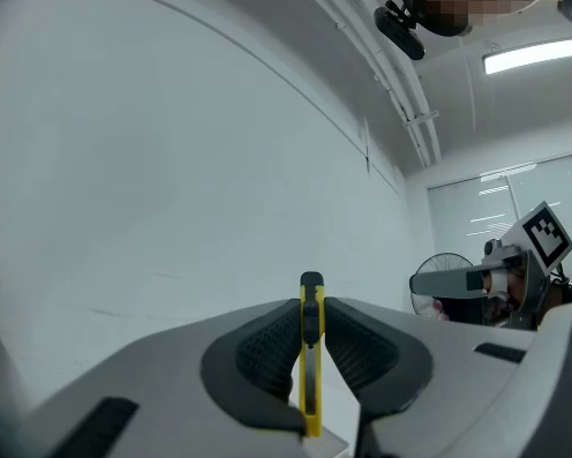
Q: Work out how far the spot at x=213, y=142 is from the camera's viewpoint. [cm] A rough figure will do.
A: 50
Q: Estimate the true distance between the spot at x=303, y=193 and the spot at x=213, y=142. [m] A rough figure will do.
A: 0.40
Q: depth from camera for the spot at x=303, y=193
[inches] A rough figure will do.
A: 29
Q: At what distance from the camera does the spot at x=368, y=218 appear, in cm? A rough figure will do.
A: 110
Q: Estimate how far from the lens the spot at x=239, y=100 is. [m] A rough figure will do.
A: 0.56
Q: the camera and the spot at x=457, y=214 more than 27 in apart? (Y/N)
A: Y
